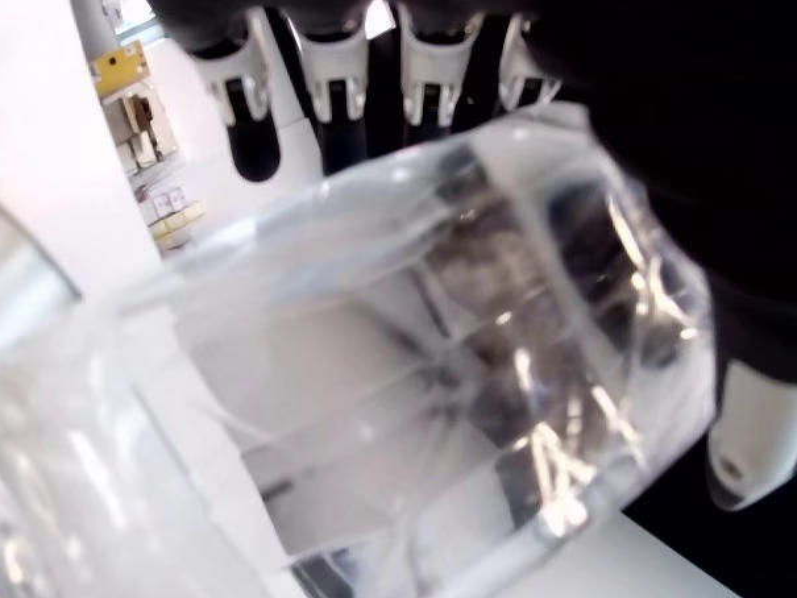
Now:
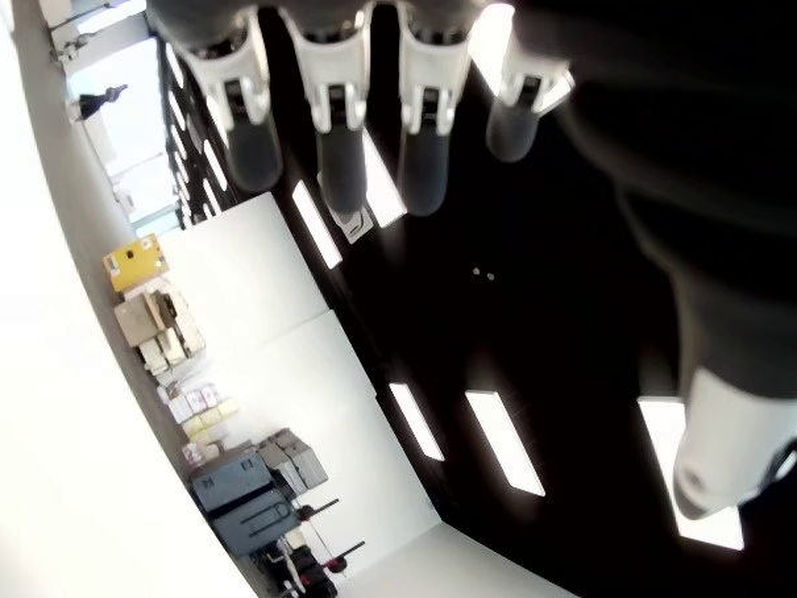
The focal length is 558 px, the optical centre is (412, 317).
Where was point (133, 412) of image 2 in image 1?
[106, 147]
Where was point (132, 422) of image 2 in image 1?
[104, 155]
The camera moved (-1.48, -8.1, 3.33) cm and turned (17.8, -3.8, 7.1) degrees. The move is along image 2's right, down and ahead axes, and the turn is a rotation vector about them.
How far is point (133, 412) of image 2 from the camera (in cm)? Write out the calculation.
In image 1: (106, 147)
Lens distortion: too large to triangulate
Depth ~ 52.3 cm
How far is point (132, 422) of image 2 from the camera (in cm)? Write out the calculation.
In image 1: (104, 155)
Lens distortion: too large to triangulate
Depth ~ 51.7 cm
